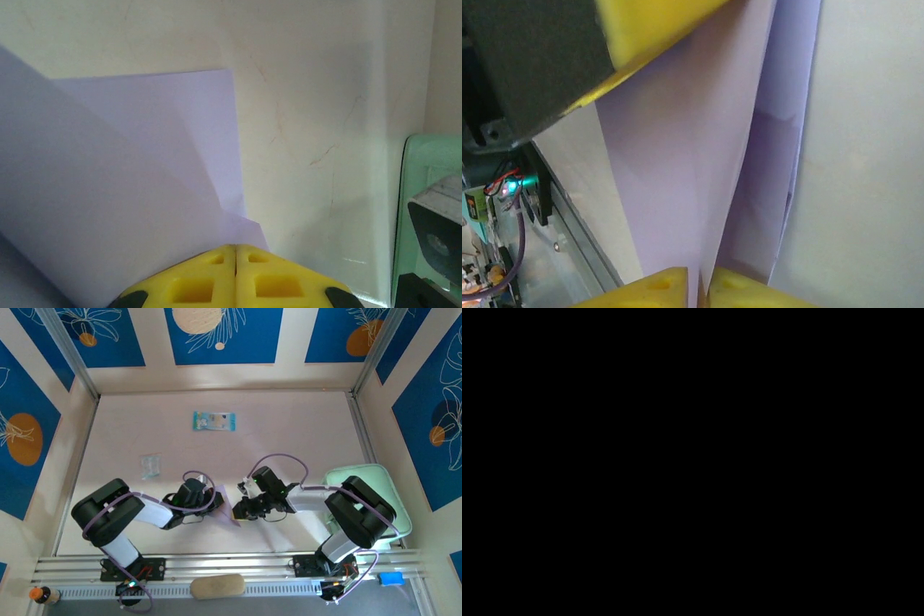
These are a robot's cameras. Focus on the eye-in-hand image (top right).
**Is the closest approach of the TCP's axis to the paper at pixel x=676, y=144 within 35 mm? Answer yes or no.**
yes

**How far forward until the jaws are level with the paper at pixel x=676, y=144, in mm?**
52

